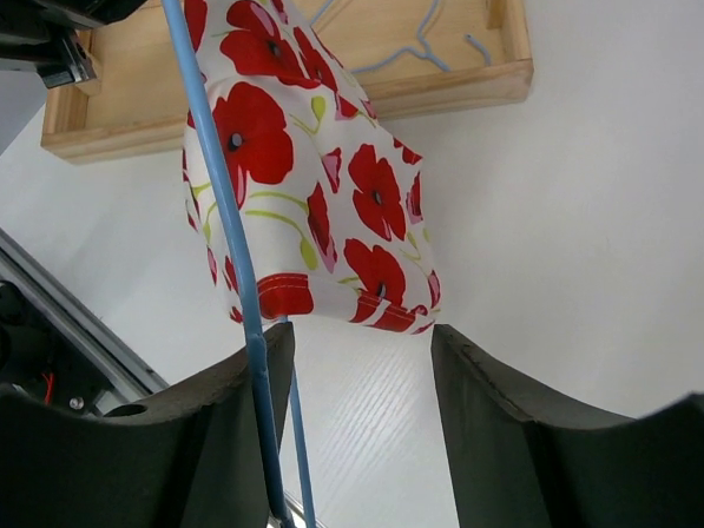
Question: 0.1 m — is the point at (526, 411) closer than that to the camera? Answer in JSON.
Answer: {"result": true}

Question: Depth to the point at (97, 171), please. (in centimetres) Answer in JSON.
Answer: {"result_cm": 59.3}

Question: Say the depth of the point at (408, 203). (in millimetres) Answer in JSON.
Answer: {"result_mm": 325}

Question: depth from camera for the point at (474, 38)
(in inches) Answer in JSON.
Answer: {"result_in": 20.5}

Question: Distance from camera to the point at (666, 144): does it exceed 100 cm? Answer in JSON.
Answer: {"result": false}

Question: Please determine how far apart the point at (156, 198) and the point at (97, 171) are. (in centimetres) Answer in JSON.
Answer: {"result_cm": 10.0}

